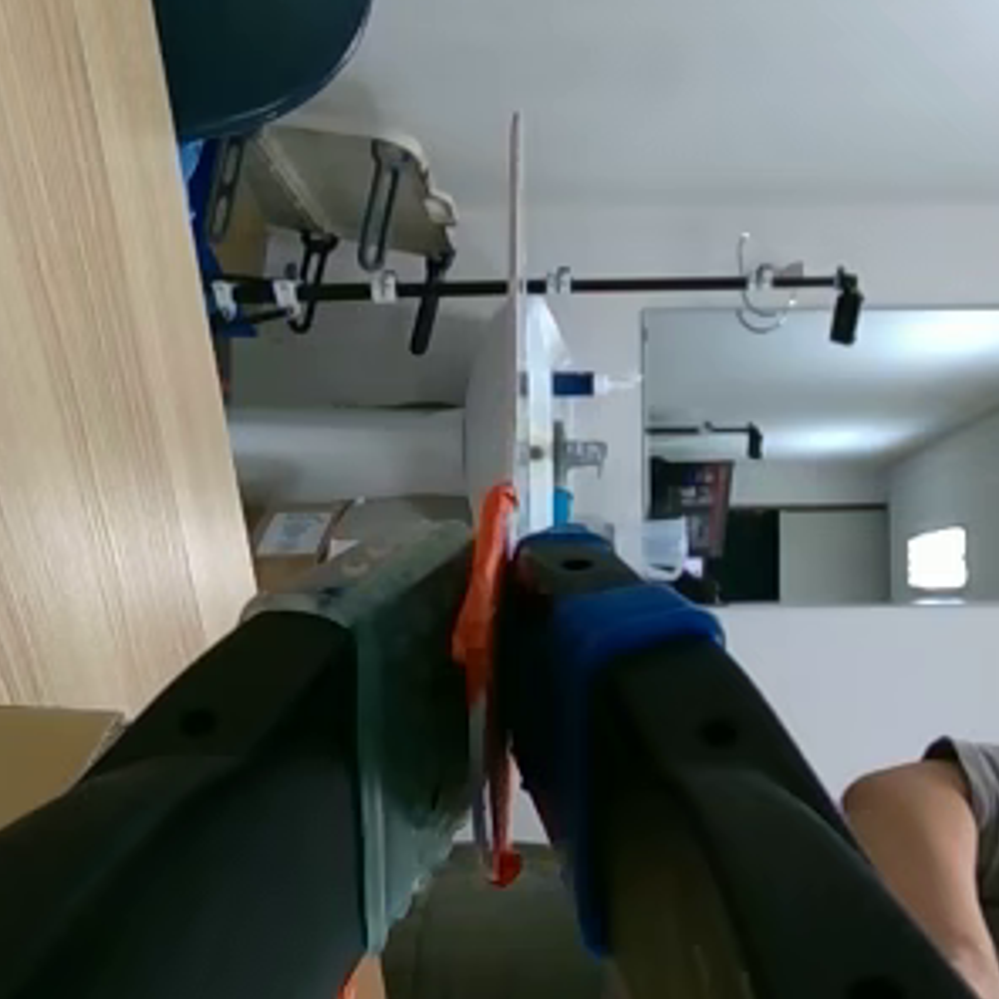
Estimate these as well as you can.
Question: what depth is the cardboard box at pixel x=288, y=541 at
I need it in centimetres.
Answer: ~214.9 centimetres

